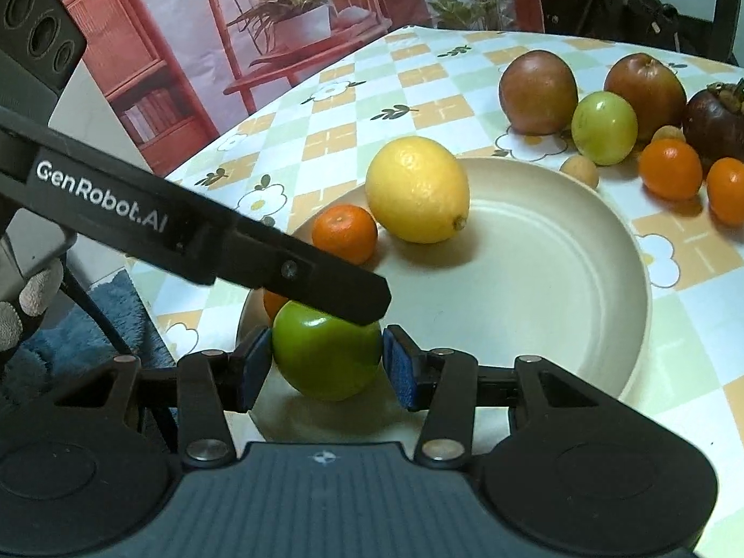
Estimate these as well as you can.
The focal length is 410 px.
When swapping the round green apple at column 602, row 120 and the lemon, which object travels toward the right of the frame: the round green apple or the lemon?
the lemon
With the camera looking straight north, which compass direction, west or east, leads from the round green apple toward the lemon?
west
